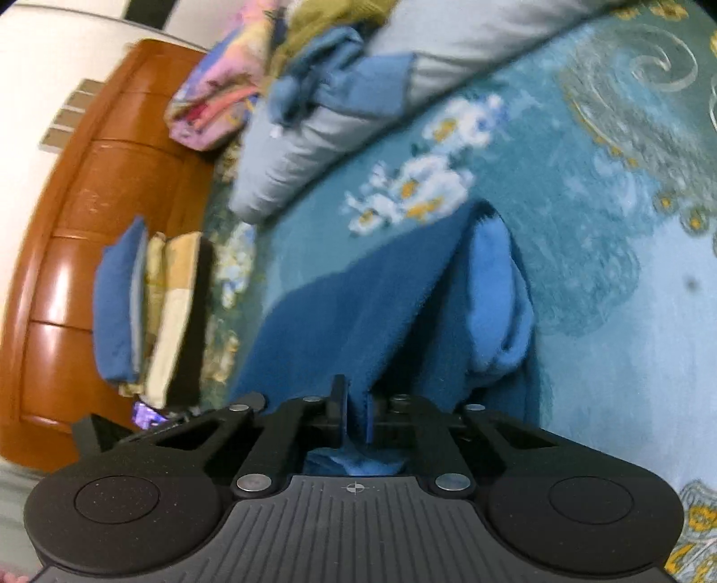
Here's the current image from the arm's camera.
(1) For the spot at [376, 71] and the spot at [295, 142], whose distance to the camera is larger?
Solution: The spot at [295, 142]
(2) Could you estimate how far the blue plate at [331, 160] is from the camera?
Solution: Not visible
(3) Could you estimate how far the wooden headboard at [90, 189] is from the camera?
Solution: Approx. 77.7 cm
